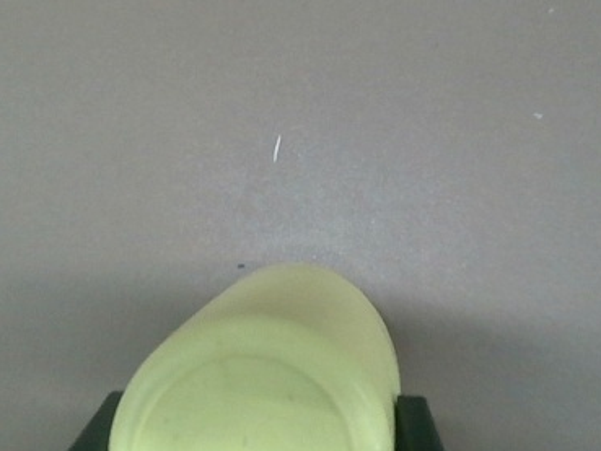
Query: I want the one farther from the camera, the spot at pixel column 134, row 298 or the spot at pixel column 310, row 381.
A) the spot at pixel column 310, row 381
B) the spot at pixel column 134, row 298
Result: B) the spot at pixel column 134, row 298
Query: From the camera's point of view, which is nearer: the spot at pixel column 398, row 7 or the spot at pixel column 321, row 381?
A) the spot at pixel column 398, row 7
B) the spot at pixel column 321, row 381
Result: B) the spot at pixel column 321, row 381
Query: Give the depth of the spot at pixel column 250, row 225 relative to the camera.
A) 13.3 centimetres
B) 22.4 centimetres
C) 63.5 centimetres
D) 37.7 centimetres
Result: B) 22.4 centimetres
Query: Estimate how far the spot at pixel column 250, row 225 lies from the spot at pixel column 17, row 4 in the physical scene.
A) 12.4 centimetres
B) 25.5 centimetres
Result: A) 12.4 centimetres
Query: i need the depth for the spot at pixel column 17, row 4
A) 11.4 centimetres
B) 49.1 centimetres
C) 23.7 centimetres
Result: C) 23.7 centimetres
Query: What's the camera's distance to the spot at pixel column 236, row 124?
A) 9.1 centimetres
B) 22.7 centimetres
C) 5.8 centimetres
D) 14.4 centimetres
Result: B) 22.7 centimetres
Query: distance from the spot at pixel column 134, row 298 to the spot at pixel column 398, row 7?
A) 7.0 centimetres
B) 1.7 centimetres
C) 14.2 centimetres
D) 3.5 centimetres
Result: C) 14.2 centimetres
